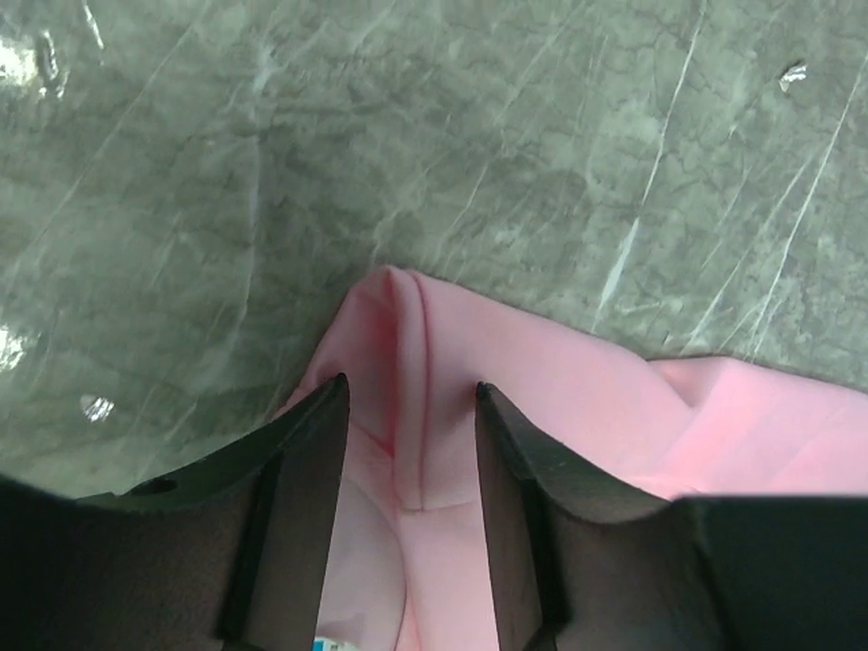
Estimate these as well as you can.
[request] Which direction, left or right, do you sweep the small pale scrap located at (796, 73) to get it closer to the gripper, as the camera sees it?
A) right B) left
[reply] B) left
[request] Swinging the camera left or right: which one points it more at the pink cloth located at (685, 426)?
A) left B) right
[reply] B) right
